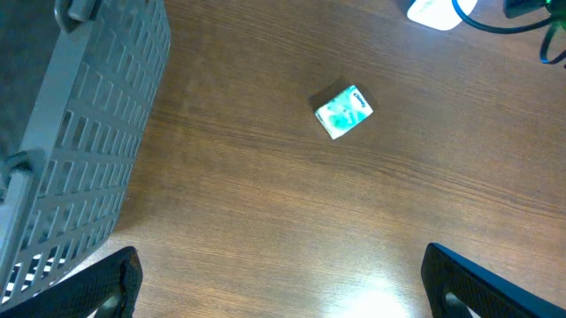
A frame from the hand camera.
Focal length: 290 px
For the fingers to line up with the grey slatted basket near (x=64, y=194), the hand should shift 0.182 metres to the left.
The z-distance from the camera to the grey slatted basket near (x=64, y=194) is 0.236 metres.
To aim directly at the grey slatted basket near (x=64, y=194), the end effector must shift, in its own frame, down.
